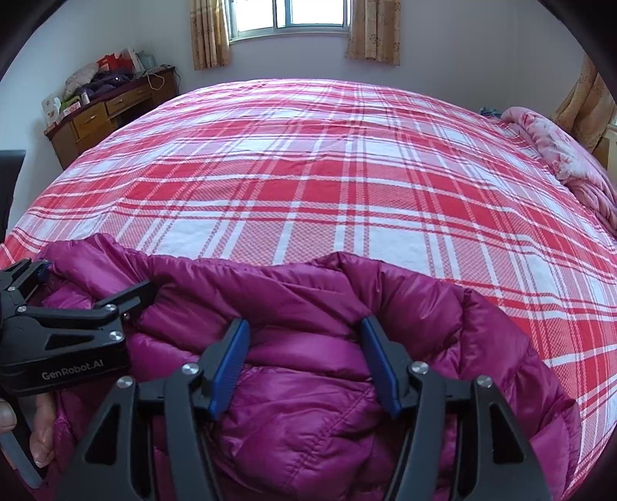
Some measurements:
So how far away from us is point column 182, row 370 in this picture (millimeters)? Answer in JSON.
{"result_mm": 72}

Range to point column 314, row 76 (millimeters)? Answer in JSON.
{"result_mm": 1359}

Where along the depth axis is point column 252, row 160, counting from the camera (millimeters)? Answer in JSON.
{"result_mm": 247}

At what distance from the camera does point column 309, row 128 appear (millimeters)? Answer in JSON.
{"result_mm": 316}

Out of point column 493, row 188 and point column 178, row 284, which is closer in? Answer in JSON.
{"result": "point column 178, row 284"}

